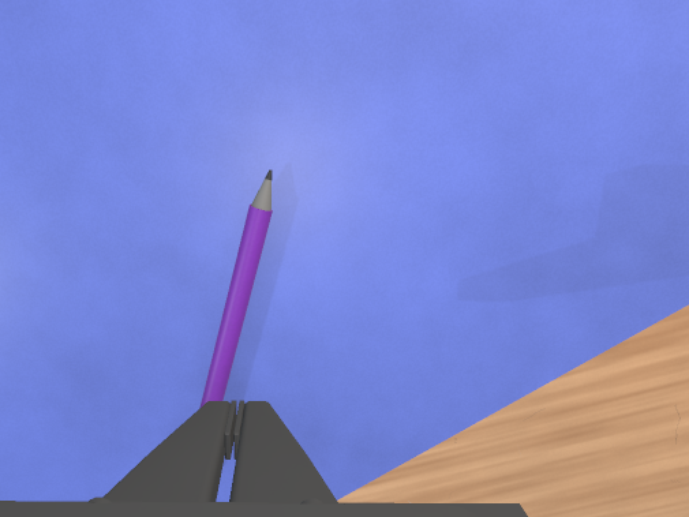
the point at (104, 424) L-R distance from jaws: 62mm left
the pen at (239, 292) ahead of fingertips along the approach axis: 43mm
distance, fingertips to the point at (240, 12): 122mm
lens-to-point at (104, 424) distance: 191mm
